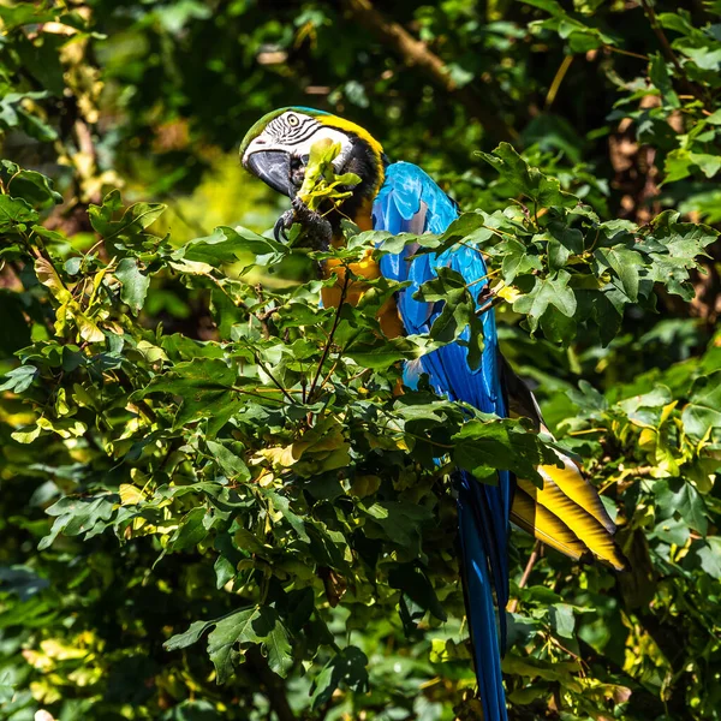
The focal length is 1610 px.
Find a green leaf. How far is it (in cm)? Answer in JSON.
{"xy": [239, 638], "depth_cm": 134.5}
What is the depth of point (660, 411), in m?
1.59
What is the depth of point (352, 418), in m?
1.38
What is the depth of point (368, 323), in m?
1.35
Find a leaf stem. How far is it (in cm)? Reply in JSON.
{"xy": [329, 337], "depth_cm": 134.8}
